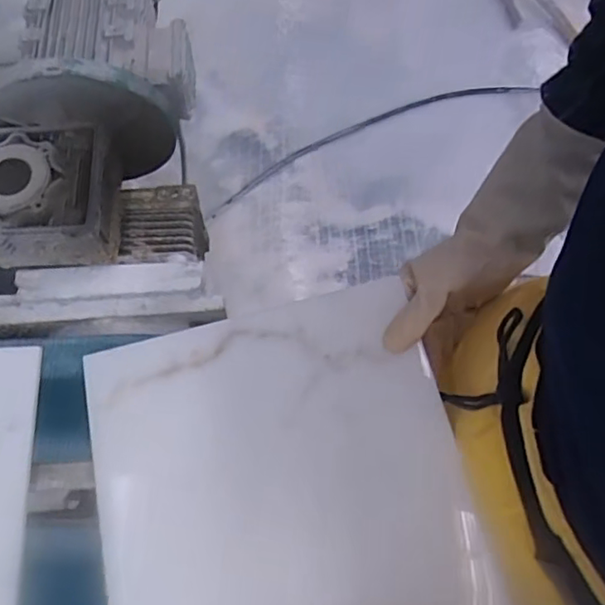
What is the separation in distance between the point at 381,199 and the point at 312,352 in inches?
37.71

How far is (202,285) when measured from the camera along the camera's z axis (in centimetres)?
59.3

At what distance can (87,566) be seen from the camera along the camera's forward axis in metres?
0.50

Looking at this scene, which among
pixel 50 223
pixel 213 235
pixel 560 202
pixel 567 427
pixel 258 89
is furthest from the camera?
pixel 258 89

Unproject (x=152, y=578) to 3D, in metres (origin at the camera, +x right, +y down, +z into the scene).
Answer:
(-0.127, 0.229, 0.501)

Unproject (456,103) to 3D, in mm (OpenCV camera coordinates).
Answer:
(389, -513, 1478)

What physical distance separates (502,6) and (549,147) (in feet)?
4.39

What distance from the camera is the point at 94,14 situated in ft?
1.77

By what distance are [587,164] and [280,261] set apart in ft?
3.20

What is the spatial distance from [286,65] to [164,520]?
4.273ft

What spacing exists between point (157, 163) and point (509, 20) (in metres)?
1.30

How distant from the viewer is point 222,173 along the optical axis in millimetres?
1400

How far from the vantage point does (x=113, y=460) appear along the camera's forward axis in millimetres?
523

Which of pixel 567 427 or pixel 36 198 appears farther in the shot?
pixel 36 198

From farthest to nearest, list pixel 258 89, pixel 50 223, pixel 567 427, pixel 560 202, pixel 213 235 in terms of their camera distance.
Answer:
1. pixel 258 89
2. pixel 213 235
3. pixel 50 223
4. pixel 560 202
5. pixel 567 427

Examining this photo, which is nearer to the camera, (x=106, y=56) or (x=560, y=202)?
(x=560, y=202)

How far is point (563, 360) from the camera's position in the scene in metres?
0.34

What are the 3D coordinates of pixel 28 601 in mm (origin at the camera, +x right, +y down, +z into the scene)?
(-225, 242, 477)

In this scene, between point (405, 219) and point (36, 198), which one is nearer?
point (36, 198)

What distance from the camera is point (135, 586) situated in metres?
0.50

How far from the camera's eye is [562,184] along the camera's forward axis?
445 millimetres

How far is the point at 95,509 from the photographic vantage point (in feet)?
1.69

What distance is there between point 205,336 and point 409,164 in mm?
1022
